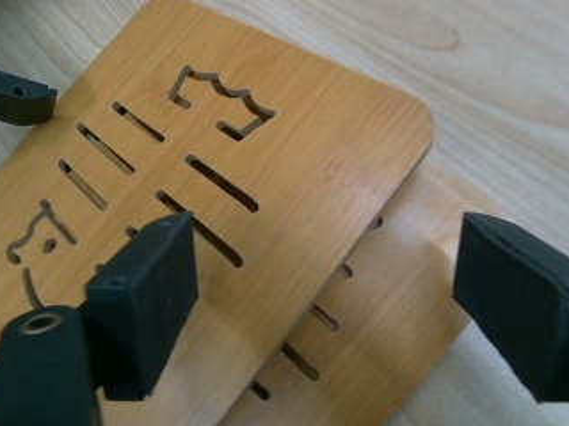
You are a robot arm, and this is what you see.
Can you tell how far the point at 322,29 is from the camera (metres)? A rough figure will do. around 0.15 m
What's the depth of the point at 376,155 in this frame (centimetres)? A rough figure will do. around 10 cm
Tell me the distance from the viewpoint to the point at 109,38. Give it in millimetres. around 172 mm
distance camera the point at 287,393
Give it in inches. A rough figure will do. around 5 in
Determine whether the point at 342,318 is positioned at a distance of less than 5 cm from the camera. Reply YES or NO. NO
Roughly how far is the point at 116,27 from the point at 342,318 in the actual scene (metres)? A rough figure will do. around 0.16 m
